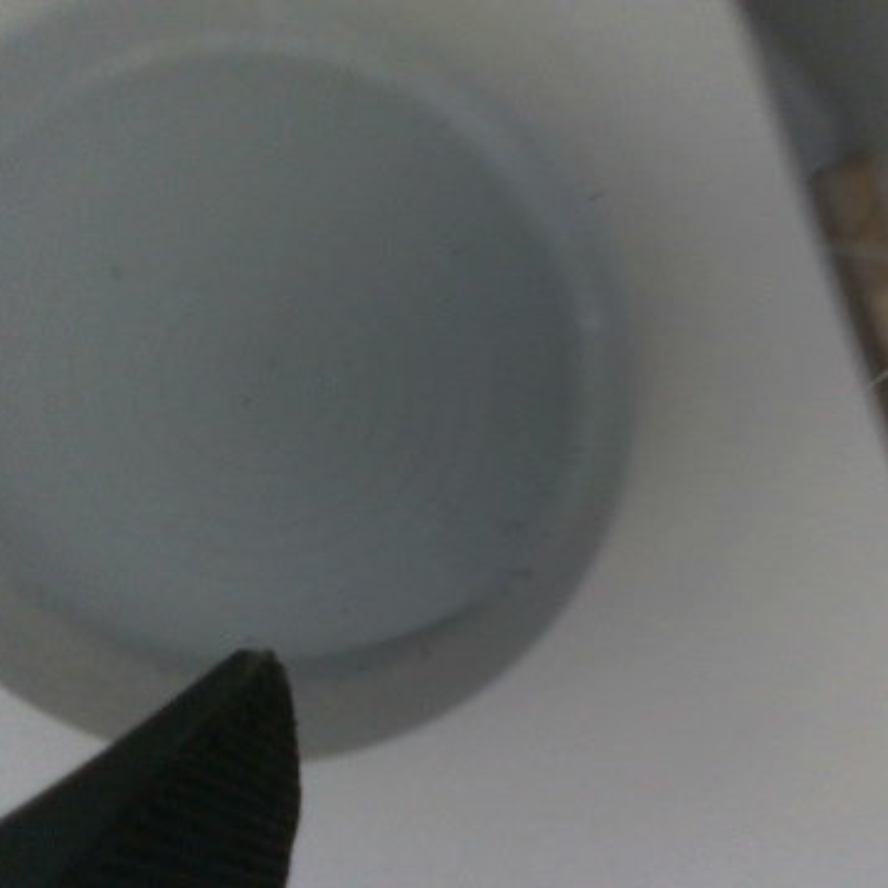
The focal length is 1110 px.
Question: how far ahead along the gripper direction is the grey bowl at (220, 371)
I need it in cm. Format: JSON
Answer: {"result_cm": 15.8}

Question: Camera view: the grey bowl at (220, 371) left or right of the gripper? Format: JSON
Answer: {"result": "left"}

